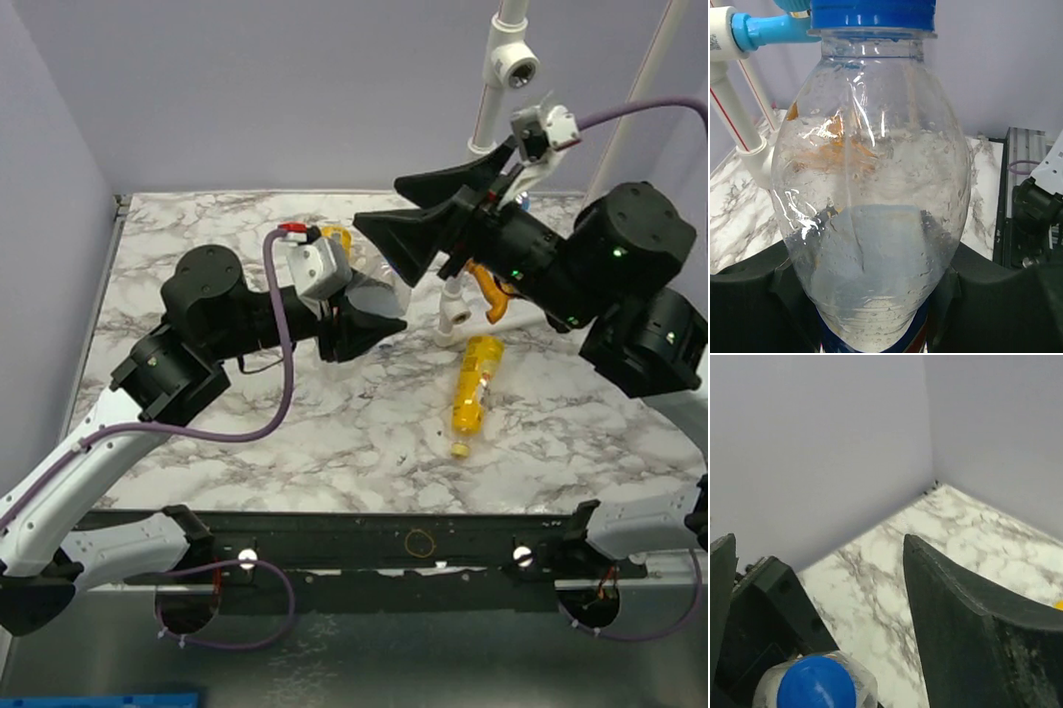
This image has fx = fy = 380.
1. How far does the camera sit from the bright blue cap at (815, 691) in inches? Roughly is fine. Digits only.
5
